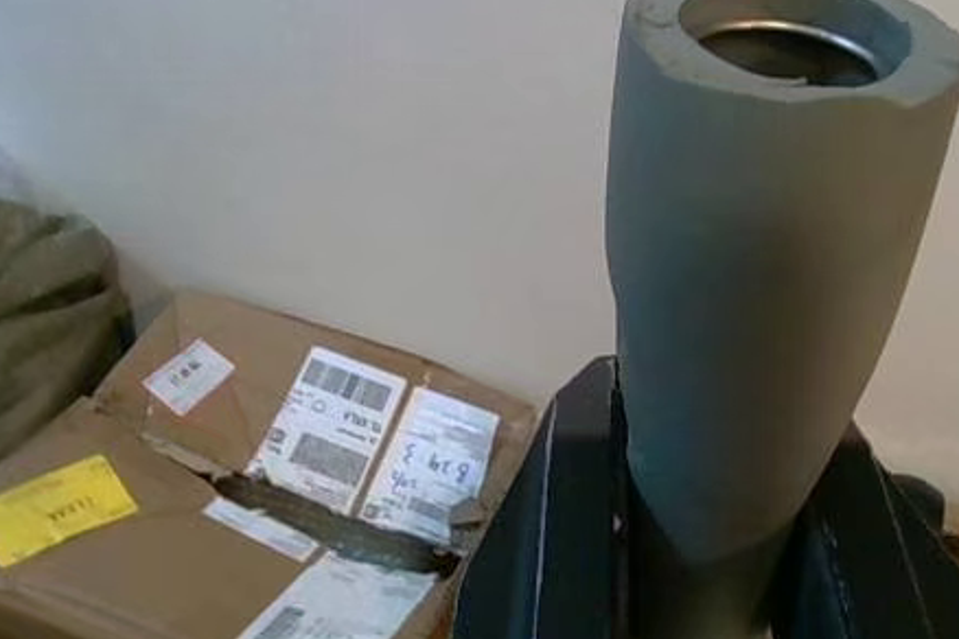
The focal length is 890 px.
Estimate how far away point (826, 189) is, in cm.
5.7
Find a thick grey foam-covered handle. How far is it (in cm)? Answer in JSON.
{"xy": [769, 198], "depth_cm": 5.6}
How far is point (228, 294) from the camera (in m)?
0.837
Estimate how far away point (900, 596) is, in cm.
7.0
